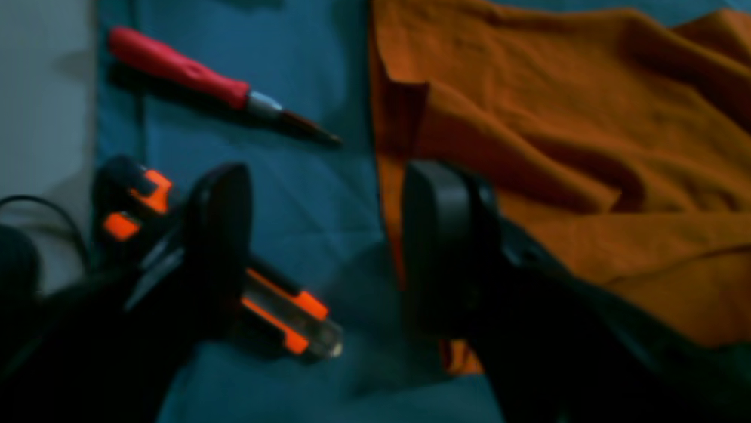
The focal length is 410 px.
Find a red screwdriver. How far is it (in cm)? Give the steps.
Position in the image: (139, 51)
Endpoints: (109, 38), (341, 141)
Span in the image = √((341 - 109)² + (141 - 38)²) = 254 px
True span ≈ 14.1 cm
Distance from the camera = focal length × true span / span in the image = 410 × 14.1 / 254 = 22.8 cm
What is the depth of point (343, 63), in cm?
25.9
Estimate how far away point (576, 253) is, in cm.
25.5
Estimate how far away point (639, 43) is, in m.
0.28
